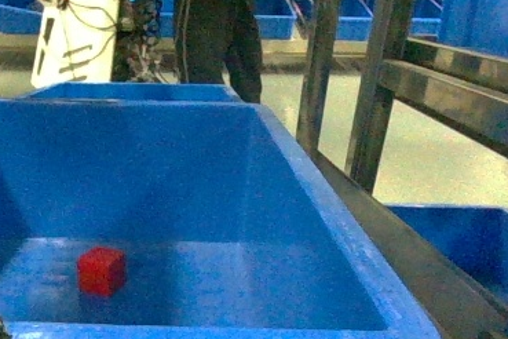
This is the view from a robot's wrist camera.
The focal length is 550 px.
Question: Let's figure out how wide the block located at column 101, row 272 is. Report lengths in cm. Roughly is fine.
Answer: That'd be about 5 centimetres.

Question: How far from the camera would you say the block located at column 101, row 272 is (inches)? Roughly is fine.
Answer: Depth: 21 inches.

